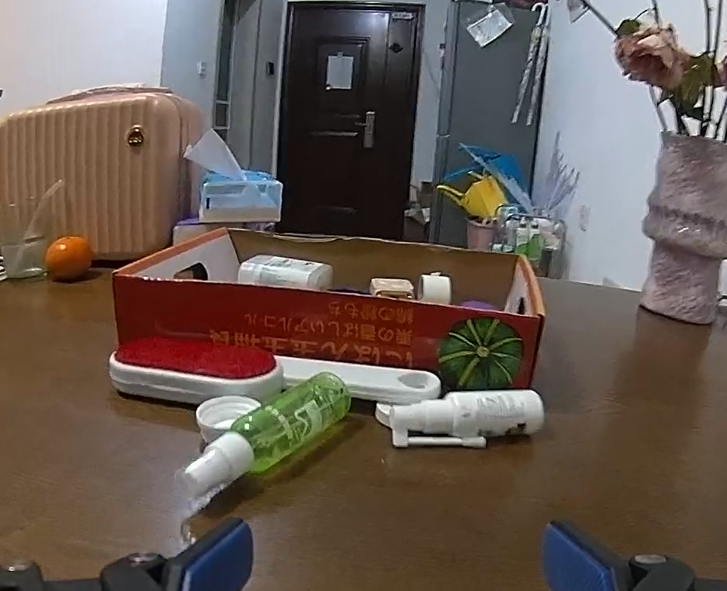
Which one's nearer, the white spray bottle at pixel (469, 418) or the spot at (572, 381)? the white spray bottle at pixel (469, 418)
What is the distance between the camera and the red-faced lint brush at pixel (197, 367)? around 14.2 in
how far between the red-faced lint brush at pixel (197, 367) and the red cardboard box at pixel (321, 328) around 3.5 in
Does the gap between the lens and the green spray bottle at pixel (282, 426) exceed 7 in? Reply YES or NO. YES
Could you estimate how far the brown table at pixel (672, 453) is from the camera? around 13.2 in
